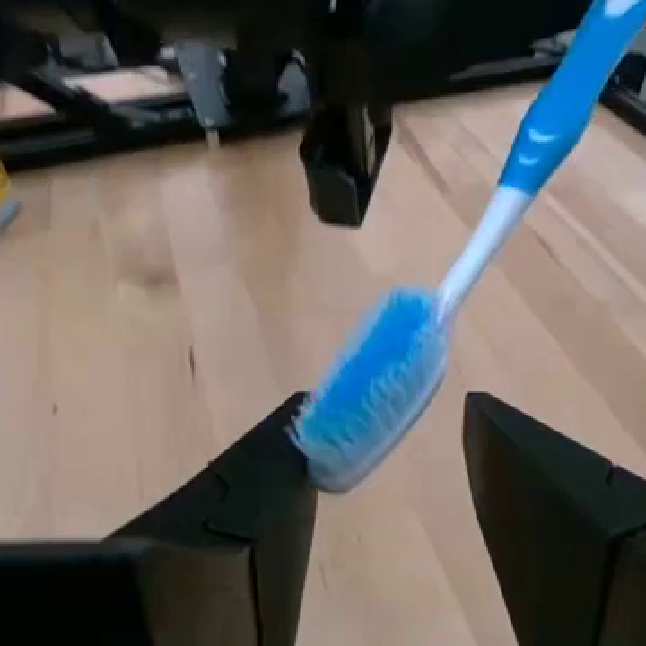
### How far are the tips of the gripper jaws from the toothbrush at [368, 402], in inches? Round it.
roughly 1 in

